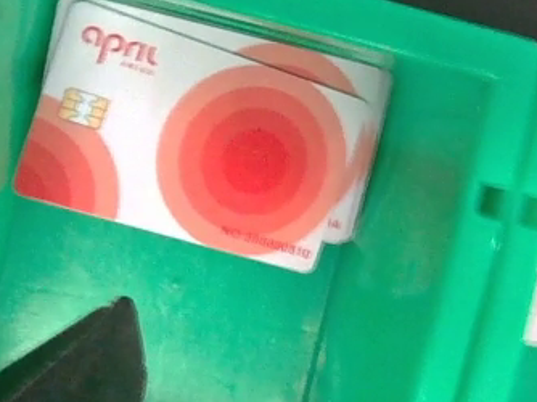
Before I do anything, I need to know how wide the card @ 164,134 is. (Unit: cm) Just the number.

5

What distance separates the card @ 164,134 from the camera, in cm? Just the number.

17

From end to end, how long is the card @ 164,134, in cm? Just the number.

8

